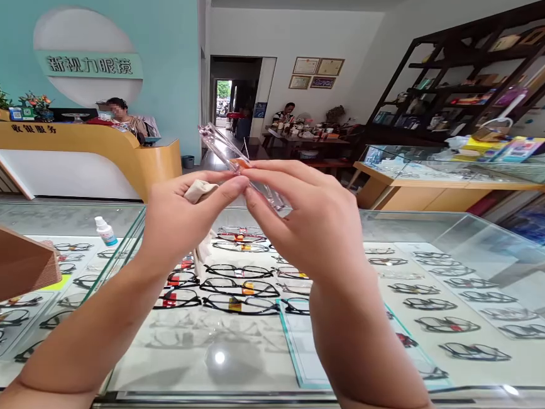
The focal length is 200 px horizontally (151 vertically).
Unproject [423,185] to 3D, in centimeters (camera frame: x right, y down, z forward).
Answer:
(130.6, -23.8, 222.7)

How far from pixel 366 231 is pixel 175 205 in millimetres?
1038

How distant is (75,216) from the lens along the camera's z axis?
0.707m

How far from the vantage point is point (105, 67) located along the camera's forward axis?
1.896m

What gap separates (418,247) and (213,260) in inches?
35.32

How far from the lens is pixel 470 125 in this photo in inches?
95.66

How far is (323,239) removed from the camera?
0.158 metres

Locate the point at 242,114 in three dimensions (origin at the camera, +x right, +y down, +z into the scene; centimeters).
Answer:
(-89.7, -352.6, 561.2)

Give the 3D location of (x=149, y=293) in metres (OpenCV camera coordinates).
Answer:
(-0.121, 0.119, 0.174)

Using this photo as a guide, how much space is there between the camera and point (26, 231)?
590 mm

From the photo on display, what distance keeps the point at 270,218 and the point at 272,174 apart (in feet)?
0.167

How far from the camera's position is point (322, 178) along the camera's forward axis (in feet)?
0.583

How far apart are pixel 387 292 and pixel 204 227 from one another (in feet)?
2.612

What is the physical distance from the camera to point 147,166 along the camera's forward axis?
1681mm

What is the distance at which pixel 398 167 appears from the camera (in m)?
2.410

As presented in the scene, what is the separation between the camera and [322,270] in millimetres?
172
